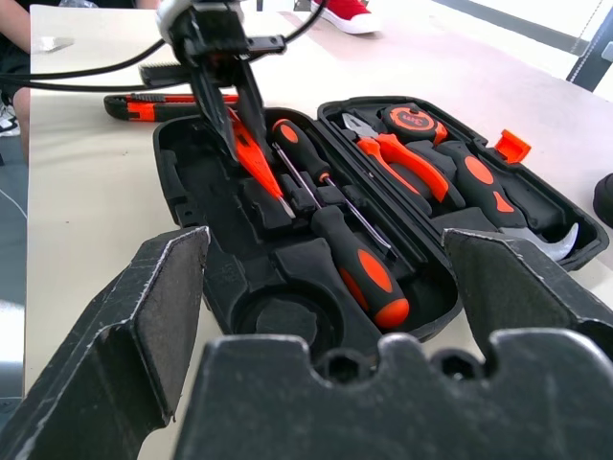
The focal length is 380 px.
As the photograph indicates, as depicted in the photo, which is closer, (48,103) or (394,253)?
(394,253)

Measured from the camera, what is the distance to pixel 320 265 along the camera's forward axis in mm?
221

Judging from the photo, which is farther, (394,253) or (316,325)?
(394,253)

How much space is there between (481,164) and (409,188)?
8.5cm

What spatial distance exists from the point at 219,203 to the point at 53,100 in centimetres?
23.5

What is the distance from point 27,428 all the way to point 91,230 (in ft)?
0.759

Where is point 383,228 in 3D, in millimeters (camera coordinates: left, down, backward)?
(-55, 3, -262)

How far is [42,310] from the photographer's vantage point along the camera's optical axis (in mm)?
204

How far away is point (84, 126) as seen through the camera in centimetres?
34.1

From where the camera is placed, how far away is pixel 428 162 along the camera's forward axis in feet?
1.043

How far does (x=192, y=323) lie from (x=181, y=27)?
24.3 centimetres

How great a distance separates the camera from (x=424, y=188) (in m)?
0.303

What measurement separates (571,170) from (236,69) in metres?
0.369

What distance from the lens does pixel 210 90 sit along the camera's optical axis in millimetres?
272

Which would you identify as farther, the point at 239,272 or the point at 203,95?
the point at 203,95

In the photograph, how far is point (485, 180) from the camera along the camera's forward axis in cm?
30.5

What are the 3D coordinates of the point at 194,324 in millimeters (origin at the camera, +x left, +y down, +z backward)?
(25, 23, -87)

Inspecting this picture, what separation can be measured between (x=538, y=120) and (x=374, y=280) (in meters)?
0.432

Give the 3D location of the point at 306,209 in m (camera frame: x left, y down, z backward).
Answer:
(-0.002, -0.010, -0.259)

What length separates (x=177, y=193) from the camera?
0.244 metres

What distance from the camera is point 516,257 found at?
0.234 ft

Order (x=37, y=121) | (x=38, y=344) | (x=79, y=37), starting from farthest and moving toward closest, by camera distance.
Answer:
(x=79, y=37) > (x=37, y=121) > (x=38, y=344)

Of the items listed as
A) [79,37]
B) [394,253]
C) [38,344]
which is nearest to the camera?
[38,344]
